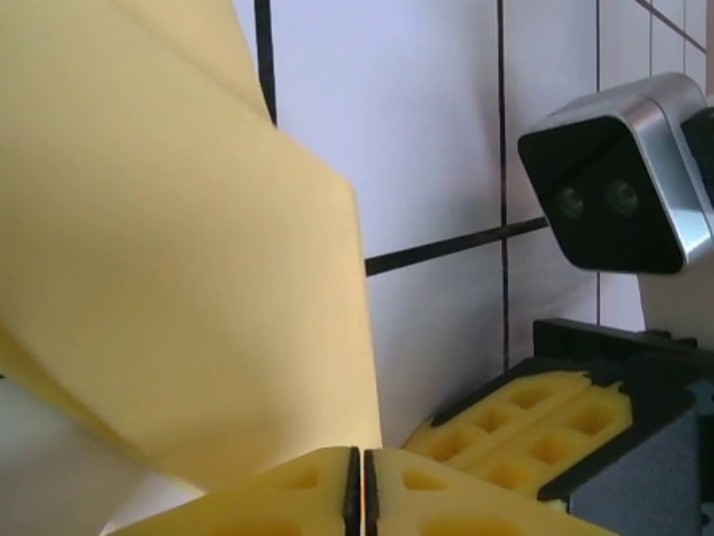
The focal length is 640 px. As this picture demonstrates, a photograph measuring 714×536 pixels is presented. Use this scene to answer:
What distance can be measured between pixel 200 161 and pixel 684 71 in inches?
16.68

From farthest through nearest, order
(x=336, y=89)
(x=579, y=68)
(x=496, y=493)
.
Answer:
(x=579, y=68)
(x=336, y=89)
(x=496, y=493)

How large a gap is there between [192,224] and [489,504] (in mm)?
54

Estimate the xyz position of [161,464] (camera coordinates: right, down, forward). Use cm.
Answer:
(-2.8, 2.8, 9.3)

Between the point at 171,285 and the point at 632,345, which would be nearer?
the point at 171,285

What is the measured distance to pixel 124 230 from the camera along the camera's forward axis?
84 millimetres

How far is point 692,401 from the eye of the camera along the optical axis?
12.9cm

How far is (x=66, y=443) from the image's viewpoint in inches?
3.32

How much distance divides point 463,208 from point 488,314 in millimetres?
35

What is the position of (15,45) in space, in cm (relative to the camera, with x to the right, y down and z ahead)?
(-4.1, -2.7, 7.4)

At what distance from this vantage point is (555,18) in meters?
0.221

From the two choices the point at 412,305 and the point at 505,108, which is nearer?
the point at 412,305

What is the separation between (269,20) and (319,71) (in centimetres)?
1.5

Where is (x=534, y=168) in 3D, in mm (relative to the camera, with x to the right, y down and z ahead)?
(47, -27, 168)

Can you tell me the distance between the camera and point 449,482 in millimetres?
79

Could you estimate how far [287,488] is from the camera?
0.079 meters

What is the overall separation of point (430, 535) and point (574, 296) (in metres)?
0.199

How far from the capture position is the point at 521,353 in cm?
21.0

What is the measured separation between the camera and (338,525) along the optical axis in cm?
7.0

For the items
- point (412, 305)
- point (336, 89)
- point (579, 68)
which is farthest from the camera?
point (579, 68)

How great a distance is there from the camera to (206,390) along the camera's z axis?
0.092 metres

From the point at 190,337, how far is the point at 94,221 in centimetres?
2.1

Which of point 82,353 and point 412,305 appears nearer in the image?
point 82,353
